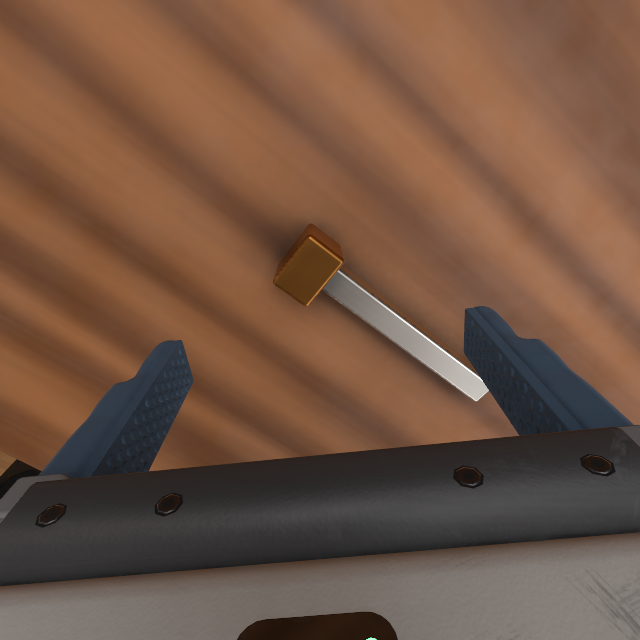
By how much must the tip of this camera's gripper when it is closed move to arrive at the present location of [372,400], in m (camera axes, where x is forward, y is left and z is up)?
(0.073, -0.029, -0.037)

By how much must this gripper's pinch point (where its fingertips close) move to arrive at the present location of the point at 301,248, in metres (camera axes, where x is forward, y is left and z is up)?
(0.008, 0.009, 0.041)

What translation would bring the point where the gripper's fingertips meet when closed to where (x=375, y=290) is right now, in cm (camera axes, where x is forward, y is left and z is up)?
(4.2, -2.6, 2.5)

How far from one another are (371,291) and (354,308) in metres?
0.012

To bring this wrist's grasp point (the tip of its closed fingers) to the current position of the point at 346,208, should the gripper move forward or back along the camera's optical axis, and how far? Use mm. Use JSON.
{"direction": "forward", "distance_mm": 29}

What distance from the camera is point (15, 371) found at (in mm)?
228

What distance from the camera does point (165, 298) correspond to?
0.690 ft

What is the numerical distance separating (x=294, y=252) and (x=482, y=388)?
12.5 centimetres

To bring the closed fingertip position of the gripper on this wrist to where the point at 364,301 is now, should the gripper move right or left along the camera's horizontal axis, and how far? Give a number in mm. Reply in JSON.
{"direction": "right", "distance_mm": 20}

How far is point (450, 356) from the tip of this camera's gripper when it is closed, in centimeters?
8.0

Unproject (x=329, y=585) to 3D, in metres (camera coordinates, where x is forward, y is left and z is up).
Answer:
(0.053, -0.001, -0.034)

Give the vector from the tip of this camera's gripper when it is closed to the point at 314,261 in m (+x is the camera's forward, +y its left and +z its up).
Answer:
(0.011, 0.004, 0.035)

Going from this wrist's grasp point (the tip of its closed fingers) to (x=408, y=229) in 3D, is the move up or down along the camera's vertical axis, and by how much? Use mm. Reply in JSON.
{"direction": "up", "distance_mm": 54}

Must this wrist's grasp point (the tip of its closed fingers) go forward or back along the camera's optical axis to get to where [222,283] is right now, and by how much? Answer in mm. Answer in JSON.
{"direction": "forward", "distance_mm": 44}

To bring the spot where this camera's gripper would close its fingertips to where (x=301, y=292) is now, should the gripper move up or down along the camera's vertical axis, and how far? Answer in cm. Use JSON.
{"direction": "up", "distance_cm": 2.3}

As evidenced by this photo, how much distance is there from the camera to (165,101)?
17.4cm

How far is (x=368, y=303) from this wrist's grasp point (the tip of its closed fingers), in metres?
0.044

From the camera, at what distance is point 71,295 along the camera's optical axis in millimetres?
209

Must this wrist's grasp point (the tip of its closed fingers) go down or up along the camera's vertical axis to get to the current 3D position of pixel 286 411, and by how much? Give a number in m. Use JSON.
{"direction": "down", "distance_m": 0.044}
